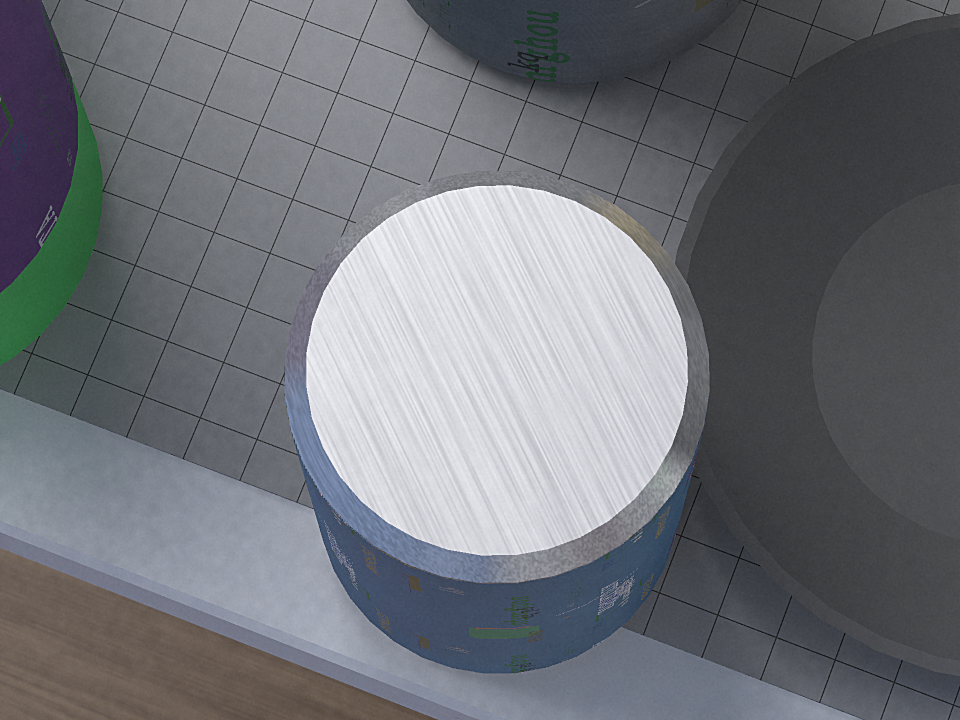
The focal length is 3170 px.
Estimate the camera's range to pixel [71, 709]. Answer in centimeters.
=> 148.4cm
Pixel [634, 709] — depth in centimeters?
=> 64.4cm
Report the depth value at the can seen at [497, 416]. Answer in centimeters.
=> 54.5cm
